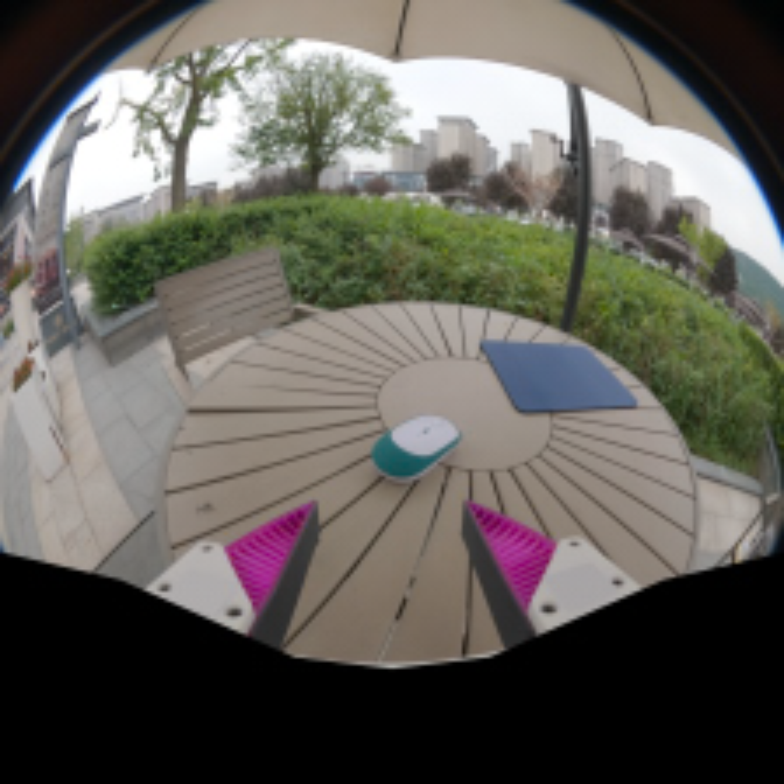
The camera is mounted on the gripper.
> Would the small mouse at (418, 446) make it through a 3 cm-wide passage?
no
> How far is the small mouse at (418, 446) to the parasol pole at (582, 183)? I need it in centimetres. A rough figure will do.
Looks like 96 cm.
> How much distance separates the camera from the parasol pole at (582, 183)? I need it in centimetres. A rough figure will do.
Around 63 cm.
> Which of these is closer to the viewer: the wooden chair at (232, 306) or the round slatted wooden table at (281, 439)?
The round slatted wooden table sits closer.
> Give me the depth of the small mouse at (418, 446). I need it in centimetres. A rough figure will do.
Estimated at 29 cm.
